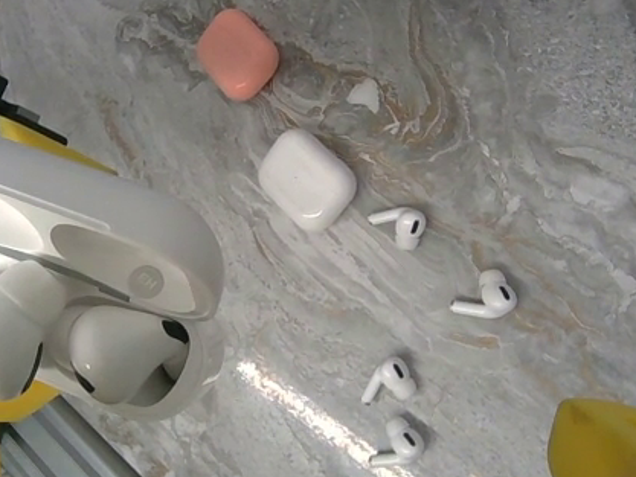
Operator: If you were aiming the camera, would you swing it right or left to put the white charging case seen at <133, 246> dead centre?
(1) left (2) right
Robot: 1
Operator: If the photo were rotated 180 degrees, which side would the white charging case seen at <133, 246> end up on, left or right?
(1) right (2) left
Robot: 1
